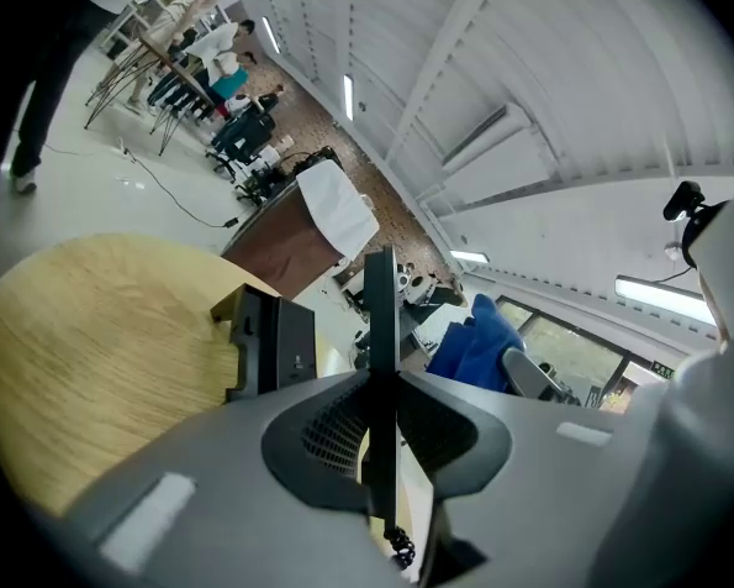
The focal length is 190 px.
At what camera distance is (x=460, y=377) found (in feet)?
0.477

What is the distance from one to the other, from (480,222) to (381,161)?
2.804 meters

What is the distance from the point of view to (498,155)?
4.339 ft

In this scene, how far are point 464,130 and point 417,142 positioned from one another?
119.7 cm

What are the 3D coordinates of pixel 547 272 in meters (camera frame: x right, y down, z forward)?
(2.799, -0.302, 2.154)

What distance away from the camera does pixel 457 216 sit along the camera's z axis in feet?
11.105

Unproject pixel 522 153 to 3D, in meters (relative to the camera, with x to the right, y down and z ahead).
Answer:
(1.395, -1.263, 1.089)

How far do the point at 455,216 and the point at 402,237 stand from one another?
1392mm

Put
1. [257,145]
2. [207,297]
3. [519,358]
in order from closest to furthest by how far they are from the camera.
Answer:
1. [519,358]
2. [207,297]
3. [257,145]

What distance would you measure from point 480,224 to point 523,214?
1.041 metres

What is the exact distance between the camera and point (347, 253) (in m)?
0.898

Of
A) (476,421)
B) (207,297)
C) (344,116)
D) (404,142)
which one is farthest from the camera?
(344,116)

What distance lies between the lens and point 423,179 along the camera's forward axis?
3.449m

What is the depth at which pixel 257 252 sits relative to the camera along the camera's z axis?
79.5 cm

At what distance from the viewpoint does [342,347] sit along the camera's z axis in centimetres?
253.0

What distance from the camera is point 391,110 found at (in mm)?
2435

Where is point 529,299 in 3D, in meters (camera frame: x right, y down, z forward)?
(2.908, 0.138, 2.652)

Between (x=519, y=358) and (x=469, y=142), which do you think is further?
(x=469, y=142)

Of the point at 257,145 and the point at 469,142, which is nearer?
the point at 469,142

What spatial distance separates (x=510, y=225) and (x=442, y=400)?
130.19 inches

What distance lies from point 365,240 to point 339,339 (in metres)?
2.005

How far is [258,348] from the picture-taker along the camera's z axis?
0.195m

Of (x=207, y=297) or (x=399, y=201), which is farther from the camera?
(x=399, y=201)
